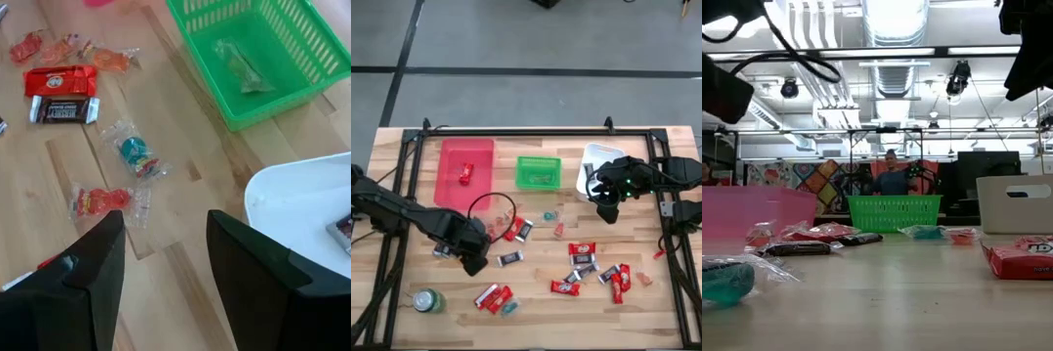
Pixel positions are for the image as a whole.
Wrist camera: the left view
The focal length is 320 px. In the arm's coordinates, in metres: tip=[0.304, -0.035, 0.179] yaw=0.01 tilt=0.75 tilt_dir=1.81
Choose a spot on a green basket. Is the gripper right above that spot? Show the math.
Green basket: pixel (268, 49)
Going straight down, the gripper lands at: (199, 268)
Error right in the image ≈ 0.084 m
Error up in the image ≈ 0.217 m
Image right, in the arm's axes = (cos(yaw), sin(yaw)) = (cos(0.01), sin(0.01)) = (1.000, 0.010)
Image up, in the arm's axes = (-sin(yaw), cos(yaw)) = (-0.010, 1.000)
Move = error right × image right + error up × image up = 0.084 × (1.000, 0.010) + 0.217 × (-0.010, 1.000) = (0.082, 0.218) m
Target = tip + move = (0.304, -0.035) + (0.082, 0.218) = (0.386, 0.183) m
Distance to move = √(0.082² + 0.218²) = 0.233 m
Lined up (within 0.02 m)? 0.233 ≥ 0.02, so no
